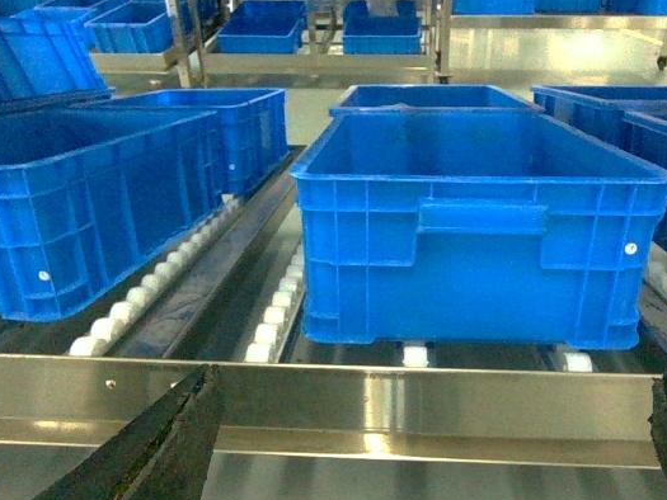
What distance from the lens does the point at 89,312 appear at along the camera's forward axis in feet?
2.045

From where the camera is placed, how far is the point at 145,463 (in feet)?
0.246

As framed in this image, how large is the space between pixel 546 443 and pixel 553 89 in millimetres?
839

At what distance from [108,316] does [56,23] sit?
774 millimetres

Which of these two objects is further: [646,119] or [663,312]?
[646,119]

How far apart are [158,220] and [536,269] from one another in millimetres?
501

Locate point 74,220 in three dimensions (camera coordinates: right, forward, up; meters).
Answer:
(-0.264, 0.537, 0.031)

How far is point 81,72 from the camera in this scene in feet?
3.707

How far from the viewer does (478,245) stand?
0.427 metres

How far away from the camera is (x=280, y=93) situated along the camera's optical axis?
3.800 ft

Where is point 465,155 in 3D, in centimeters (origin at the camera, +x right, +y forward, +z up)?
(22.2, 83.3, 15.8)

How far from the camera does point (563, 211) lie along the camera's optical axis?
1.321ft

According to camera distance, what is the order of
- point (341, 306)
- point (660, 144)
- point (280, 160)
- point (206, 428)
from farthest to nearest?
point (280, 160) > point (660, 144) > point (341, 306) > point (206, 428)

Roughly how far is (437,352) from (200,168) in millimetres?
500

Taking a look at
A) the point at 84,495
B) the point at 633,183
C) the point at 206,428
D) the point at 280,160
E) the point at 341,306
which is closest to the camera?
the point at 84,495

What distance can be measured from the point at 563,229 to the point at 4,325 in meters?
0.595

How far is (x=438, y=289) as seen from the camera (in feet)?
1.486

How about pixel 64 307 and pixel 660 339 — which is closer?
pixel 660 339

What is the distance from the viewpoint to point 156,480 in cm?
7.7

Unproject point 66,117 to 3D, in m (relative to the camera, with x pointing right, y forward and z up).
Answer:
(-0.451, 0.888, 0.226)

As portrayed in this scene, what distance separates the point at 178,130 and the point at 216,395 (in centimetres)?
69.6

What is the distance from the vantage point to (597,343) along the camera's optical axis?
1.493 ft

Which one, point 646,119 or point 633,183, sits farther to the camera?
point 646,119
